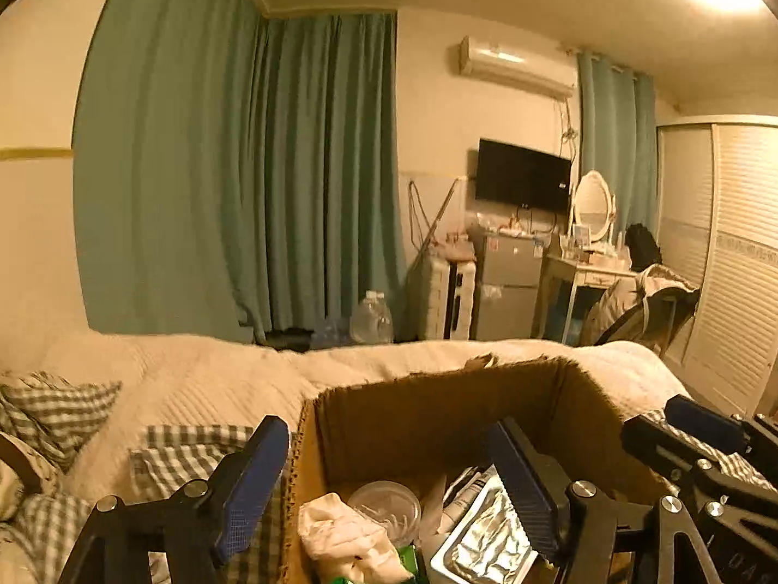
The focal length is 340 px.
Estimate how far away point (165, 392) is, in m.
0.425
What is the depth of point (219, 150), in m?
1.377
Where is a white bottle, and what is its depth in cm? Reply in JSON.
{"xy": [372, 317], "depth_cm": 177.1}
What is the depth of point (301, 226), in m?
2.082
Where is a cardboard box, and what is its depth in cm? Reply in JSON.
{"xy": [408, 431], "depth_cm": 31.8}
